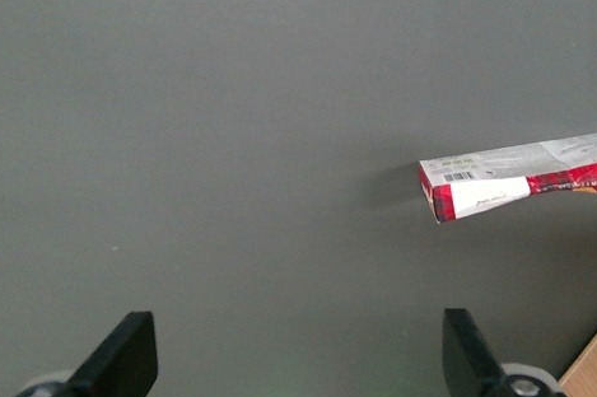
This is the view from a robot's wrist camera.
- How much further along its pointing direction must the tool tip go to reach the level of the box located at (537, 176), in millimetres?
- 314mm
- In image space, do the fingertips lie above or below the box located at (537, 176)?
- below
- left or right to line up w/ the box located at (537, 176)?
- right
